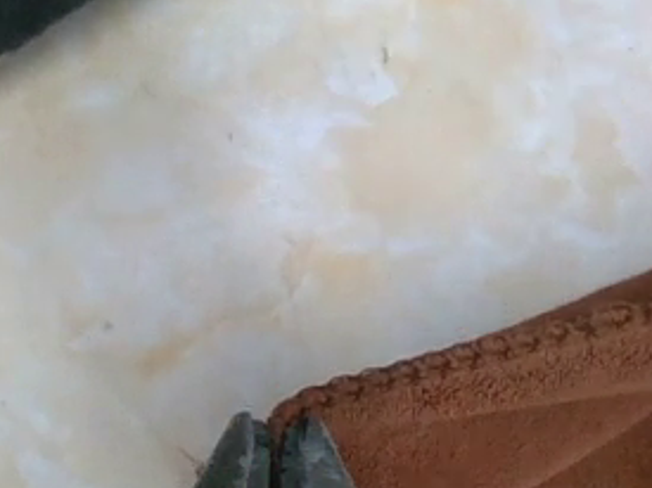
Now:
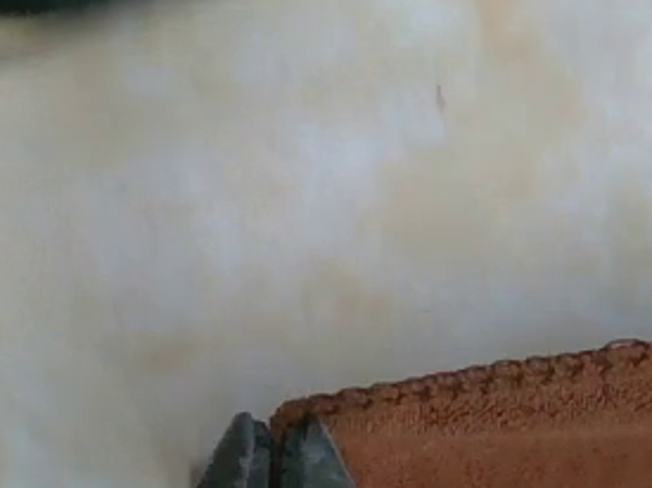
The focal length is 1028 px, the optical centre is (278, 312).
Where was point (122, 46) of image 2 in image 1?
[69, 69]
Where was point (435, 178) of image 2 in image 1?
[393, 137]
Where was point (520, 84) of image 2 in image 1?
[463, 27]
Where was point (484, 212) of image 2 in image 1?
[448, 160]
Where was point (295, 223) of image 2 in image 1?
[263, 207]
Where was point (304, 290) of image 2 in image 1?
[283, 270]
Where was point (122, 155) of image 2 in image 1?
[86, 173]
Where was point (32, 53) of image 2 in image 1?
out of view
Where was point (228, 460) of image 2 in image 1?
on the gripper
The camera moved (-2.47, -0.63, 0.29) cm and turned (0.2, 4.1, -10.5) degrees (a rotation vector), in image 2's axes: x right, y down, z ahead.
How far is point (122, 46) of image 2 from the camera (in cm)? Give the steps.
Match in image 1: (69, 69)
Lens distortion: small
Without the rotation = (69, 69) rotated by (-0.2, -4.1, 10.5) degrees = (40, 28)
Disparity in x = 40 - 122 = -82 px
Pixels from centre = 40 - 278 = -238 px
Depth = (focal length * move right - pixels from centre * move ahead) / disparity = (1028 * (-2.47) - (-238) * 0.29) / (-82) = (-2539.16 - (-69.02)) / (-82) = -2470.14 / (-82) = 30.1 cm
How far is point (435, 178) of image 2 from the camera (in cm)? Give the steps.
Match in image 1: (393, 137)
Lens distortion: small
Without the rotation = (393, 137) rotated by (-0.2, -4.1, 10.5) degrees = (349, 159)
Disparity in x = 349 - 435 = -86 px
Pixels from centre = 349 - 278 = 71 px
Depth = (focal length * move right - pixels from centre * move ahead) / disparity = (1028 * (-2.47) - 71 * 0.29) / (-86) = (-2539.16 - 20.59) / (-86) = -2559.75 / (-86) = 29.8 cm
